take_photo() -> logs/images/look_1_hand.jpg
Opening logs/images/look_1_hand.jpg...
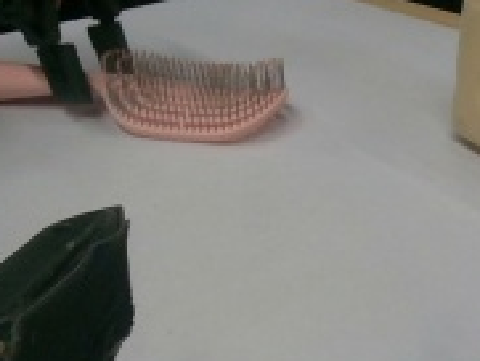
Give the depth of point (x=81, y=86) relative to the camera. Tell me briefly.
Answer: About 38.3 centimeters.
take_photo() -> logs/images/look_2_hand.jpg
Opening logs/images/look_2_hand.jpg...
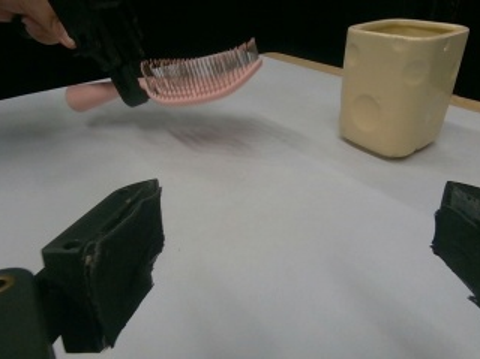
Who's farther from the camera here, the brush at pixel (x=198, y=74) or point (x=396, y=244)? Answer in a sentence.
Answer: That would be the brush at pixel (x=198, y=74).
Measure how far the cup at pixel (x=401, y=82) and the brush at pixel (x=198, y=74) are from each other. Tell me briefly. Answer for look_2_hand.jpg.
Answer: Roughly 18.2 centimeters.
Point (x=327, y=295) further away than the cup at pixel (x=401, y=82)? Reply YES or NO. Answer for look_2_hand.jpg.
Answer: NO
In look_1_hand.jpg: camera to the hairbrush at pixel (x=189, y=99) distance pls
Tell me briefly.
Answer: 37.6 centimeters, roughly.
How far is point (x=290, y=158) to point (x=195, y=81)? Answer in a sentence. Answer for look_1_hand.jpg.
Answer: I'd say 10.1 centimeters.
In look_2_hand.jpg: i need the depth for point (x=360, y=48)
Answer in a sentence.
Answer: The depth is 27.0 centimeters.
